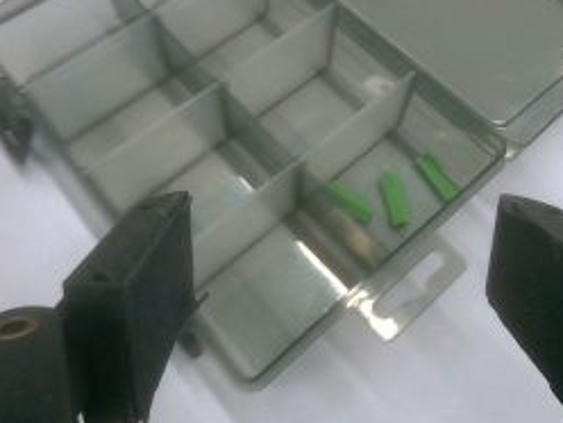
Need depth of point [237, 198] from the camera.
[A] 8.7 inches
[B] 5.7 inches
-> A
What's the as-the-crow-flies distance from point [239, 80] to point [314, 228]?
[A] 5.2 inches
[B] 2.8 inches
[C] 9.8 inches
-> B
Checking: how far is point [425, 94] from my camera right now?
[A] 8.0 inches
[B] 4.0 inches
[C] 2.1 inches
-> A
Distance from point [425, 94] to point [309, 114]?
[A] 1.1 inches
[B] 2.3 inches
-> B
How do point [239, 80] and point [309, 114] compare, which is closer to the camera?
[A] point [309, 114]
[B] point [239, 80]
-> B
